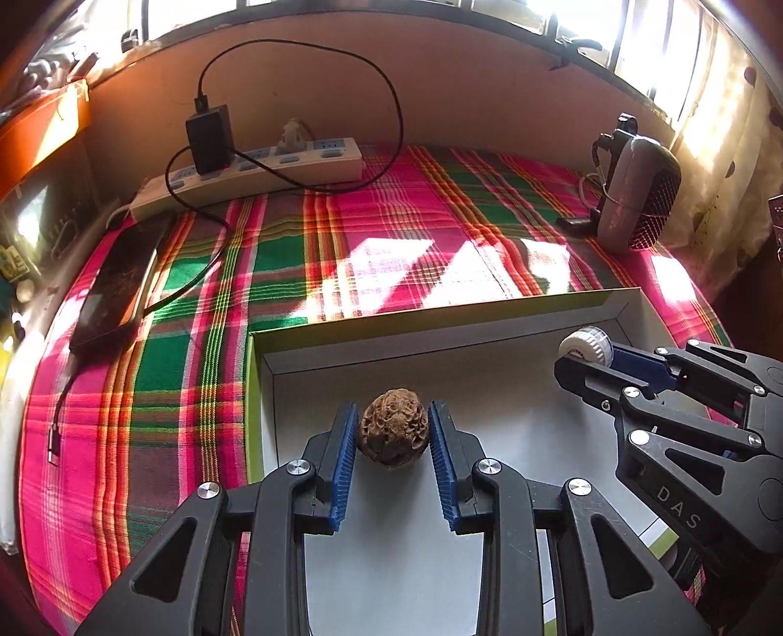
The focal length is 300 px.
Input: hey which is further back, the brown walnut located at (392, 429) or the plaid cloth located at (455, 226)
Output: The plaid cloth
